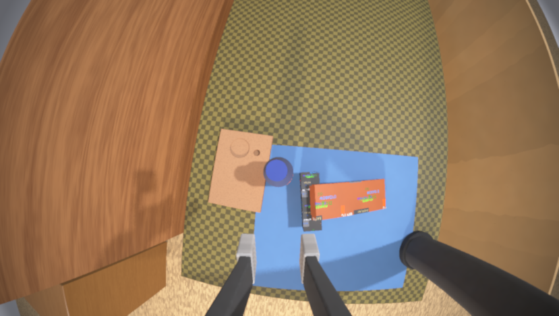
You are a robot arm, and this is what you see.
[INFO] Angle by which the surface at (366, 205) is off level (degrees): 22°
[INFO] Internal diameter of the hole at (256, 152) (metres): 0.013 m
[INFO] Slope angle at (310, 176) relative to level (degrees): 0°
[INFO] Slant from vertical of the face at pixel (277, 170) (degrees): 90°
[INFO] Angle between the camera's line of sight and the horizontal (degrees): 83°
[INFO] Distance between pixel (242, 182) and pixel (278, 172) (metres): 0.159 m
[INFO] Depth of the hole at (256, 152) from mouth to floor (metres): 0.007 m
